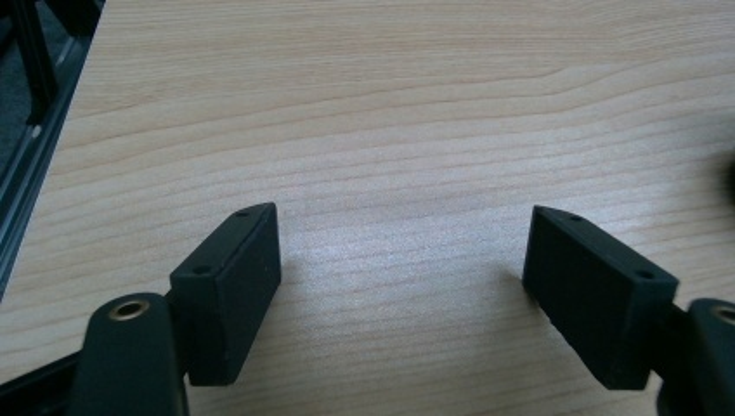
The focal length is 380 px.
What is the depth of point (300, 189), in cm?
12.3
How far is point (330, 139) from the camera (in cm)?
13.2
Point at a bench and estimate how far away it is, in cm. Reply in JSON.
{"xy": [390, 104], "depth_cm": 14.0}
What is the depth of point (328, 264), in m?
0.111
